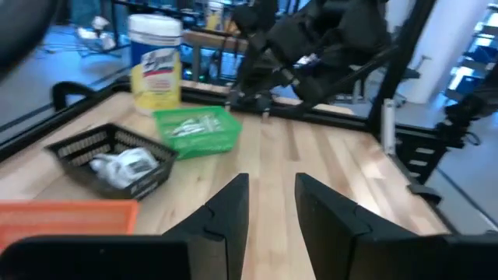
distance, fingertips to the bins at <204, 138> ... 38.0 cm
